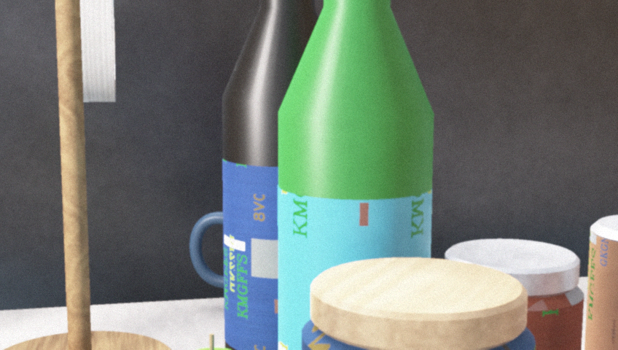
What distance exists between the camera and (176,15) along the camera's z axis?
0.897m

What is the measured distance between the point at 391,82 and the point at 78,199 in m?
0.246

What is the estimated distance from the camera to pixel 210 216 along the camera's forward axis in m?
0.778

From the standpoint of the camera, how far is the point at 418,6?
37.16 inches

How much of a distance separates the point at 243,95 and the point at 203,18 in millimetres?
374

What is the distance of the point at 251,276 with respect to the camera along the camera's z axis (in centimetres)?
55.9

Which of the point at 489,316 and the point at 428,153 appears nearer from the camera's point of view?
the point at 489,316

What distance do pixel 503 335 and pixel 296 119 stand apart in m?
0.157

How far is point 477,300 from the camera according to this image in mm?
349

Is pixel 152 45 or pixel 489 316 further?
pixel 152 45

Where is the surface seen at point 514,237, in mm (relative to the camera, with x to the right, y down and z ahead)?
(210, 64, 1004)

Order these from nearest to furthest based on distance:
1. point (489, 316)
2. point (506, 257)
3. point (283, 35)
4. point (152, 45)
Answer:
point (489, 316) → point (506, 257) → point (283, 35) → point (152, 45)

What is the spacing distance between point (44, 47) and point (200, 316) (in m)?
0.291

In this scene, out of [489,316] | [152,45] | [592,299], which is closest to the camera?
[489,316]

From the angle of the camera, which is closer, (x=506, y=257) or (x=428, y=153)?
(x=428, y=153)

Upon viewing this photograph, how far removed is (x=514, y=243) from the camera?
1.762 feet

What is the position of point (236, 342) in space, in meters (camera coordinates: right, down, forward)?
(-0.042, 0.098, 0.573)

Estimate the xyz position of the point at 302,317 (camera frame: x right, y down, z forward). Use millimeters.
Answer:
(-3, 68, 467)

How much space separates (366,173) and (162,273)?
20.53 inches

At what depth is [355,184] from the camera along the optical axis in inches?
17.60

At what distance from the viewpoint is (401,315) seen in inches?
13.12

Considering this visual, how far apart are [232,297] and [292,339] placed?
105 mm

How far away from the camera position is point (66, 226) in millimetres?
610
